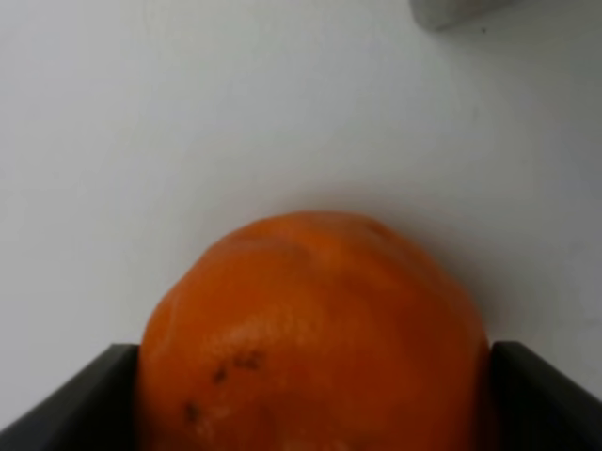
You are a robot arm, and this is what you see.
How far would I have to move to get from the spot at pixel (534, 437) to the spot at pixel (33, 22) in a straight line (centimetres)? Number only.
13.9
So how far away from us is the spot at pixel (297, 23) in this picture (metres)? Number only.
0.128
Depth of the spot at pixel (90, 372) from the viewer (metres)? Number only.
0.111
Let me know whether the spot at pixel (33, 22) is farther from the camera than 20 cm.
no
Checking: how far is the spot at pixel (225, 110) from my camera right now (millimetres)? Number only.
135
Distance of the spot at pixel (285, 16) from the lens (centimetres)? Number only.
12.8
